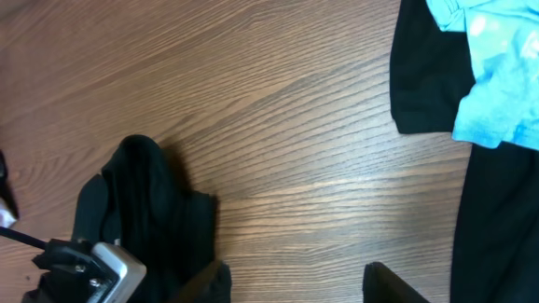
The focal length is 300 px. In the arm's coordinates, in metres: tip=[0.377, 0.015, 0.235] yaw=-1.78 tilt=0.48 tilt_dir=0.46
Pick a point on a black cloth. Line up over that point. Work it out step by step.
Black cloth: at (137, 209)
Going straight down, the gripper lands at: (366, 185)
Offset right in the image ≈ -0.261 m
Offset up in the image ≈ -0.033 m
Image right, in the arm's axes = (cos(yaw), sin(yaw)) = (cos(-1.78), sin(-1.78)) = (-0.208, -0.978)
Image up, in the arm's axes = (-sin(yaw), cos(yaw)) = (0.978, -0.208)
Move = offset right × image right + offset up × image up = -0.261 × (-0.208, -0.978) + (-0.033) × (0.978, -0.208) = (0.022, 0.262) m
Goal = tip + move = (0.377, 0.015) + (0.022, 0.262) = (0.399, 0.277) m
Length of the move = √(0.022² + 0.262²) = 0.263 m
Lined up already (within 0.02 m)? 0.263 ≥ 0.02, so no
